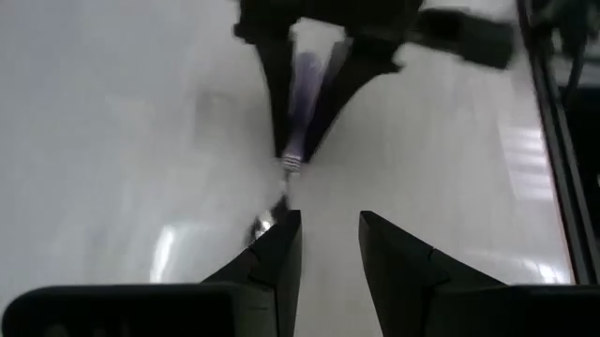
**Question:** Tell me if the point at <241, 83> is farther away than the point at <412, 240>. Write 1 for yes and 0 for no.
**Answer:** 1

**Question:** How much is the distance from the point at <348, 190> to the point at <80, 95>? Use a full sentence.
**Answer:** Between the point at <348, 190> and the point at <80, 95>, the distance is 200mm.

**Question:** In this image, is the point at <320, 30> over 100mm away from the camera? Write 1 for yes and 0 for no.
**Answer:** 1

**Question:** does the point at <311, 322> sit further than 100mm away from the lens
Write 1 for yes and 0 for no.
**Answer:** 1

